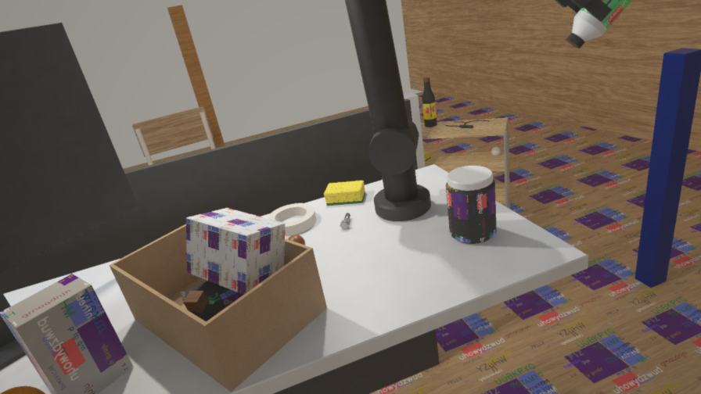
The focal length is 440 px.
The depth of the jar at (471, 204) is 803 millimeters.
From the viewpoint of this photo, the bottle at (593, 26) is 758 millimeters away.
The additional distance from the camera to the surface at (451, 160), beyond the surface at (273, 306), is 1509 millimeters.
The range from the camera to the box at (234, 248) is 658 millimeters.
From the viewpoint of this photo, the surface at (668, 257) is 1855 millimeters away.
